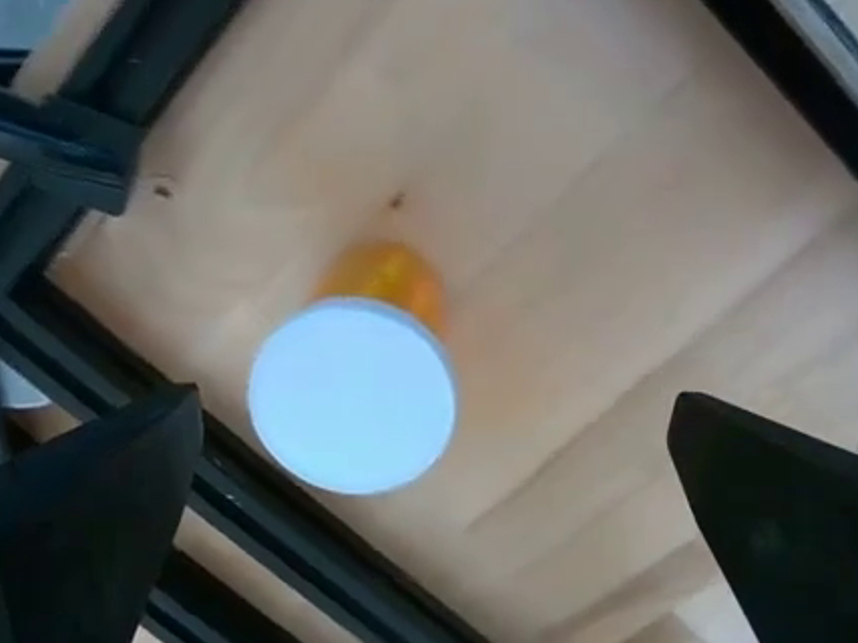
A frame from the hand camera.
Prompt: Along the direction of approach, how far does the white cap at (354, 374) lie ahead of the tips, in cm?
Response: 2.7 cm

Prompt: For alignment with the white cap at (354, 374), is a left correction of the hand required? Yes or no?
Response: yes

